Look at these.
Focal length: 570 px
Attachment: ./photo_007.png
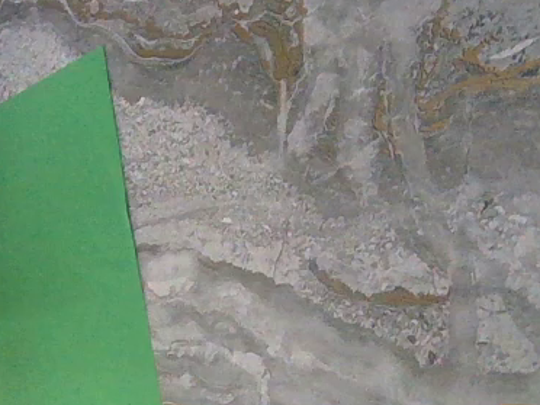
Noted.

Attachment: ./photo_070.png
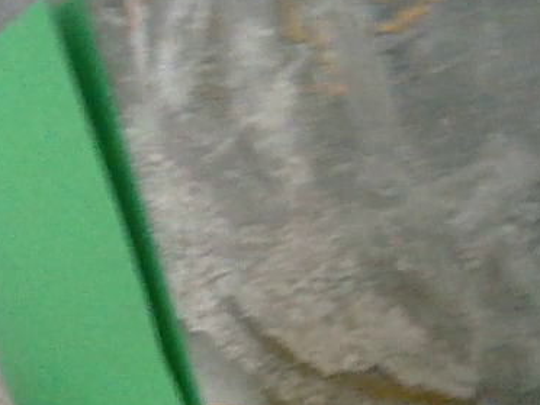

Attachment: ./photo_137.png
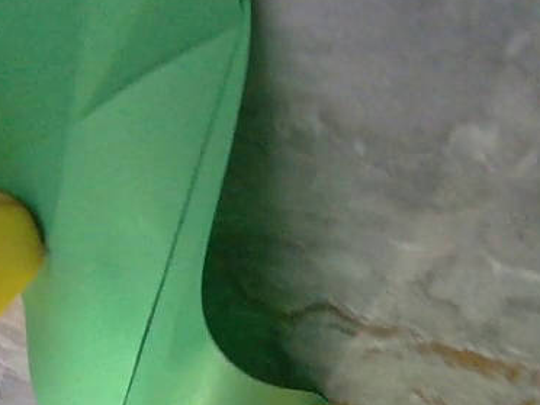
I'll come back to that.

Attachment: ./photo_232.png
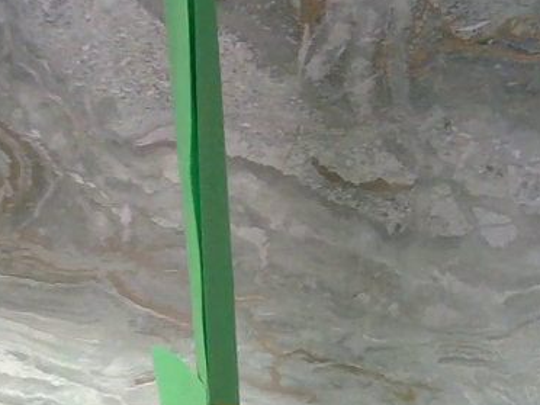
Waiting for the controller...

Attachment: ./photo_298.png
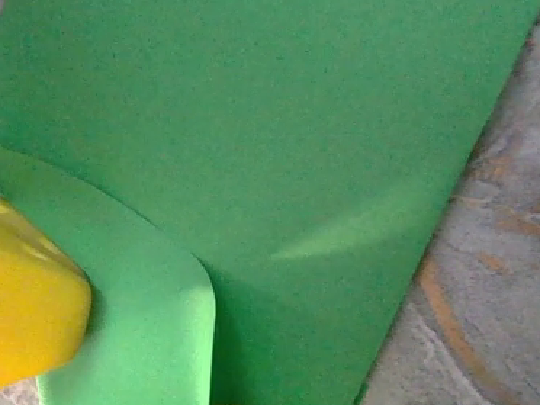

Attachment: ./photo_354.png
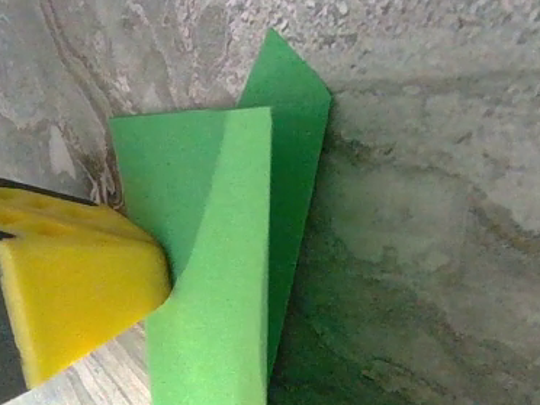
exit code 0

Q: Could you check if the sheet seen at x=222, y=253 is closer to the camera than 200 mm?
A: yes
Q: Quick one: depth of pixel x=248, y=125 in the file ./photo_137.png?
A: about 83 mm
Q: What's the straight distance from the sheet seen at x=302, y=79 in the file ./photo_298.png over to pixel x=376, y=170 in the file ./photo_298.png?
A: about 19 mm
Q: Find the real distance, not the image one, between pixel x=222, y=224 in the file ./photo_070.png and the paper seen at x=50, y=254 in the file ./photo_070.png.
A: about 64 mm
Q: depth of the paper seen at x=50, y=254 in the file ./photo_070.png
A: about 133 mm
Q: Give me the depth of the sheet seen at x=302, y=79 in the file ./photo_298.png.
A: about 90 mm
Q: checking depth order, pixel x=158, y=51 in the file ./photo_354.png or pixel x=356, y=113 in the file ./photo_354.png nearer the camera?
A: pixel x=356, y=113 in the file ./photo_354.png
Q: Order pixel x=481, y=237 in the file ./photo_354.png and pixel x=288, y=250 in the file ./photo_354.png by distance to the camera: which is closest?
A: pixel x=481, y=237 in the file ./photo_354.png
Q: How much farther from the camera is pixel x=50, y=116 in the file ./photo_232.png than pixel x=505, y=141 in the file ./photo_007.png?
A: 119 mm
